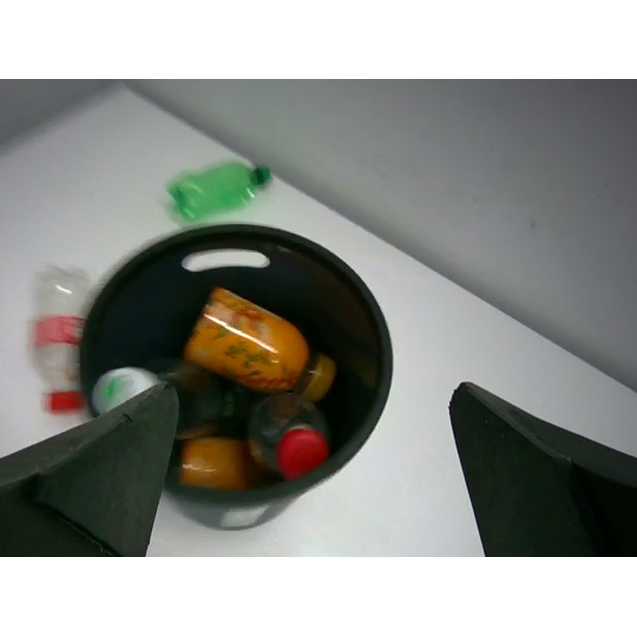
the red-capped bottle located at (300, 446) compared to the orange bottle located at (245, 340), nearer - The red-capped bottle
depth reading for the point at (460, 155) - 55.2 cm
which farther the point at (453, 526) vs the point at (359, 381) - The point at (453, 526)
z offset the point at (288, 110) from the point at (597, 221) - 14.7 cm
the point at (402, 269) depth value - 66.9 cm
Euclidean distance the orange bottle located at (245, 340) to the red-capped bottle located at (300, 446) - 9.7 cm
